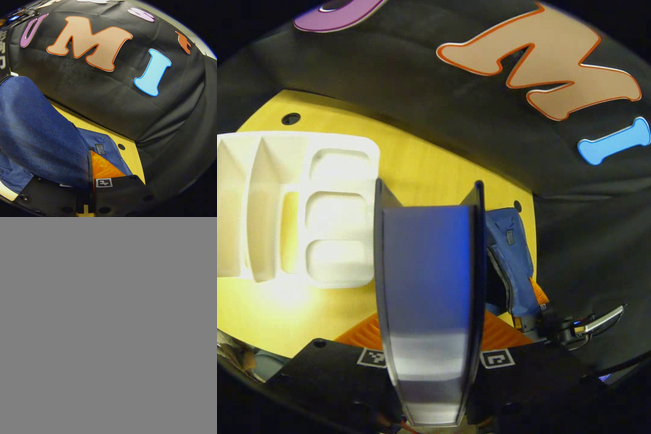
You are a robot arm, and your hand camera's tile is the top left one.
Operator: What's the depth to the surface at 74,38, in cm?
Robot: approx. 32.3 centimeters
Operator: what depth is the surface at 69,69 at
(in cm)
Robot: approx. 42.0 centimeters
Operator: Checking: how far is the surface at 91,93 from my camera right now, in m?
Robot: approx. 0.487 meters
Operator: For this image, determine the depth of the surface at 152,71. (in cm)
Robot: approx. 43.8 centimeters
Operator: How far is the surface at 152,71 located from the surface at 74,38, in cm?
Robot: approx. 42.0 centimeters
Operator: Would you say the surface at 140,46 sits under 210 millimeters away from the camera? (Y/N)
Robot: N
